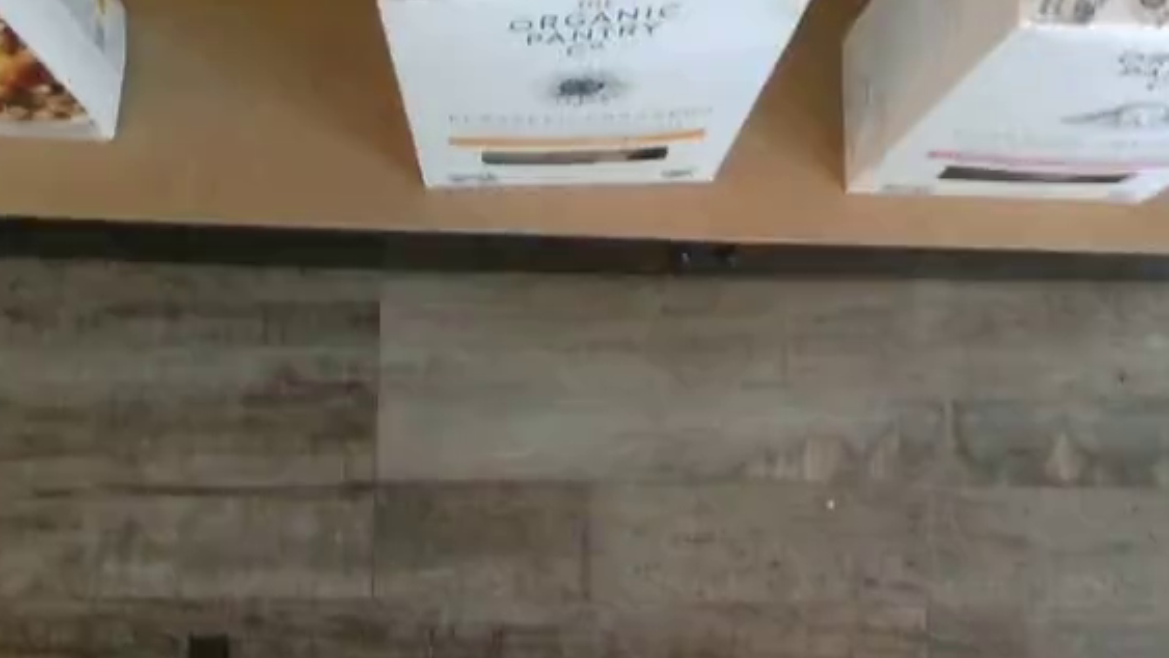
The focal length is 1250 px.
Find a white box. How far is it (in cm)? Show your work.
Position in the image: (590, 34)
Opposite edges: (385, 19), (798, 19)
Size in pixels = 798 − 385 = 413 px
True size ≈ 11.9 cm
Depth = focal length × true size / size in pixels = 1250 × 11.9 / 413 = 36.0 cm
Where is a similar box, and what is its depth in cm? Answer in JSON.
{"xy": [1010, 48], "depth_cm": 35.2}
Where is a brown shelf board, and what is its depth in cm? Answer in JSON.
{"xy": [262, 96], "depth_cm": 51.7}
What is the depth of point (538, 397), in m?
0.574
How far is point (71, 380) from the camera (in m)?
0.574
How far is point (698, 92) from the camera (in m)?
0.412
